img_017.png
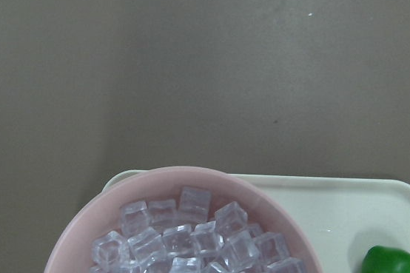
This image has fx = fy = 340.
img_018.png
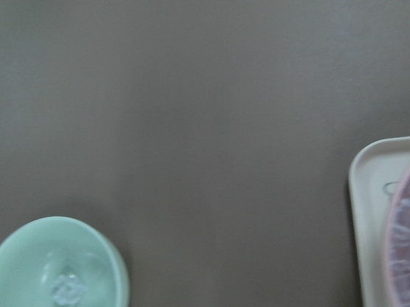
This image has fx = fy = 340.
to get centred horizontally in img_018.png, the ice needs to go right.
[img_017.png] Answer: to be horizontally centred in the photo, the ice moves right.
